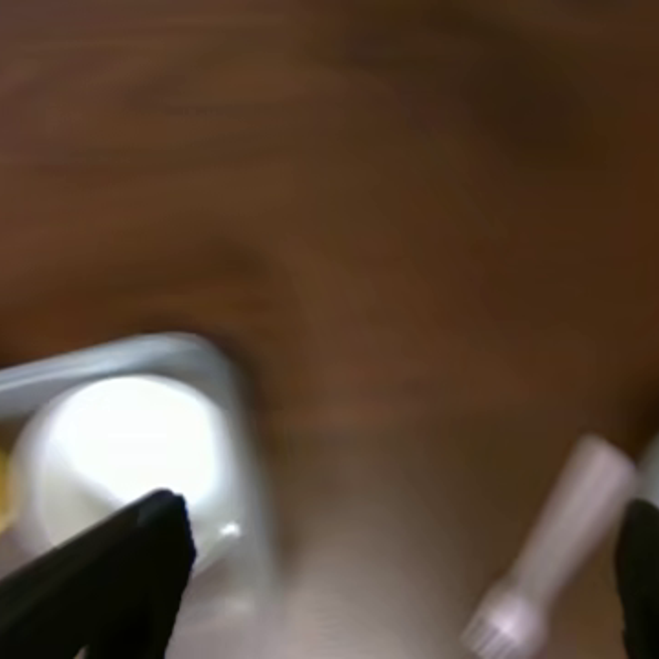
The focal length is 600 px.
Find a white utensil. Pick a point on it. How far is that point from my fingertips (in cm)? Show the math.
Where the fingertips would meet: pixel (394, 545), depth ≈ 9.5 cm
White utensil: pixel (573, 504), depth ≈ 38.0 cm
Ahead = object depth - fingertip depth = 38.0 - 9.5 = 28.5 cm
Right of the fingertips ≈ 11.5 cm
Down from the fingertips ≈ 7.9 cm
Distance = √(ahead² + right² + down²) = √(28.5² + 11.5² + 7.9²) = 31.7 cm
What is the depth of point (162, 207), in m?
0.400
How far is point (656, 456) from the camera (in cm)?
38.3
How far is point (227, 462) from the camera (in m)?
0.385
